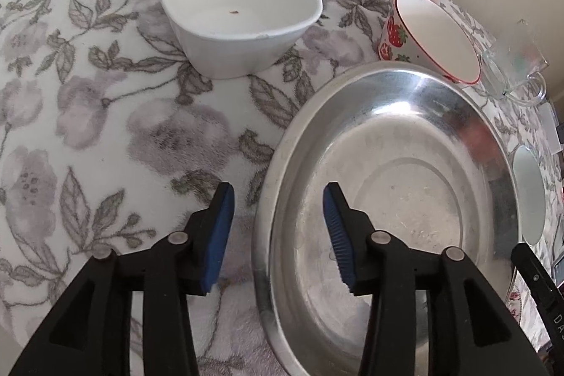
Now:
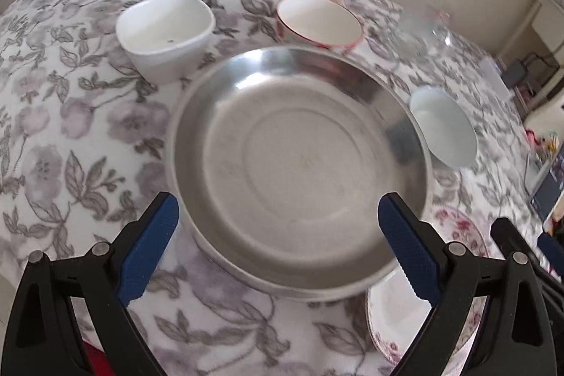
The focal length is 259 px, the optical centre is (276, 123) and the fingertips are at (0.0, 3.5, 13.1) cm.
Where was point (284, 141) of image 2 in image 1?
[400, 208]
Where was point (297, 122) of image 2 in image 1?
[414, 180]
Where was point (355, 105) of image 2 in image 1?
[466, 162]
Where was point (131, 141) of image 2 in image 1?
[165, 171]
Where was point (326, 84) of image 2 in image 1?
[444, 130]
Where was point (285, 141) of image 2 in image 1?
[400, 208]
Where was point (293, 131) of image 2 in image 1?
[409, 193]
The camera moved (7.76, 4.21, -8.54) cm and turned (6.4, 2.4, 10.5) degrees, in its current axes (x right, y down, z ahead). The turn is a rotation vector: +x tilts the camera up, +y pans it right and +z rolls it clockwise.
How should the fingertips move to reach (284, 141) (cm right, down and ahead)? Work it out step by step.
Match in image 1: (400, 208)
Lens distortion: too large to triangulate
Depth ≈ 23.4 cm
Right of the camera = (x - centre x) × depth / focal length = (284 - 276) × 23.4 / 259 = 0.7 cm
Down from the camera = (y - centre y) × depth / focal length = (141 - 123) × 23.4 / 259 = 1.6 cm
From the fingertips = (right, down, depth) - fingertips = (0.7, 1.6, 23.4) - (0.0, 3.5, 13.1) = (0.7, -1.9, 10.3) cm
Would the fingertips close on that exact spot? no
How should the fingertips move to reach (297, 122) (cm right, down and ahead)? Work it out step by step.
Match in image 1: (414, 180)
Lens distortion: too large to triangulate
Depth ≈ 24.8 cm
Right of the camera = (x - centre x) × depth / focal length = (297 - 276) × 24.8 / 259 = 2.0 cm
Down from the camera = (y - centre y) × depth / focal length = (122 - 123) × 24.8 / 259 = -0.1 cm
From the fingertips = (right, down, depth) - fingertips = (2.0, -0.1, 24.8) - (0.0, 3.5, 13.1) = (2.0, -3.6, 11.7) cm
Would the fingertips close on that exact spot? no
